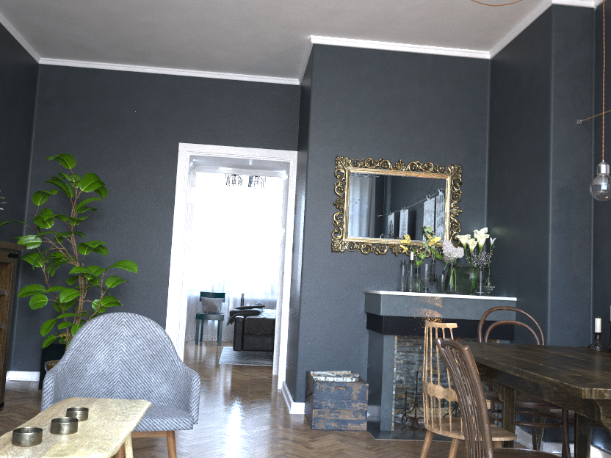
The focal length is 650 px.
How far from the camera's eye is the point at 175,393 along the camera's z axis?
2.97 meters

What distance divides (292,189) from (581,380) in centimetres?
442

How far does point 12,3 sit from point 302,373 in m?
3.60

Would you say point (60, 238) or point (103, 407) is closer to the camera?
point (103, 407)

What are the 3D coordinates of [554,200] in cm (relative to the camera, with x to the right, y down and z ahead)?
(163, -19, 423)

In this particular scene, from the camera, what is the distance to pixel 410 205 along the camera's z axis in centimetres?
524

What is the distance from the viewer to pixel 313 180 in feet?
17.1

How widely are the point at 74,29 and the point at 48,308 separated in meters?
2.51

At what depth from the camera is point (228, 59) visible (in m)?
5.93

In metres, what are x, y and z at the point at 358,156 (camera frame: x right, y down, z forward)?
(0.43, -0.59, 5.25)

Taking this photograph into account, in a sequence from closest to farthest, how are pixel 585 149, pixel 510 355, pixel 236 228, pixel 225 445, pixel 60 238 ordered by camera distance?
pixel 510 355, pixel 225 445, pixel 585 149, pixel 60 238, pixel 236 228

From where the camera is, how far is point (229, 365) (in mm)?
7647

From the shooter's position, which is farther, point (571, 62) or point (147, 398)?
point (571, 62)

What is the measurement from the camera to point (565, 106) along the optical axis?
14.1ft

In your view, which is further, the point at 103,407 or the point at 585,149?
the point at 585,149

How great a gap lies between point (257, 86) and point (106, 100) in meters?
1.44

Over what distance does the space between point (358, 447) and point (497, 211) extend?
218cm

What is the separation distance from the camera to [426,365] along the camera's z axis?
300 centimetres

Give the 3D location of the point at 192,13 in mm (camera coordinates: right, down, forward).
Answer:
(-859, -1643, 4954)

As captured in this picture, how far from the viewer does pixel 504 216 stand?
4.95 m

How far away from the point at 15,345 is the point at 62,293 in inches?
61.5

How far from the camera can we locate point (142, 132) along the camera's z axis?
623 cm

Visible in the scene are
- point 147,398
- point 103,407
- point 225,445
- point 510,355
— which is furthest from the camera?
point 225,445
